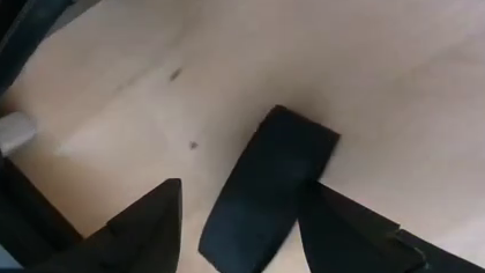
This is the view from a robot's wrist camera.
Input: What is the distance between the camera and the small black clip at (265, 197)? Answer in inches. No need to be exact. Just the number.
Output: 5
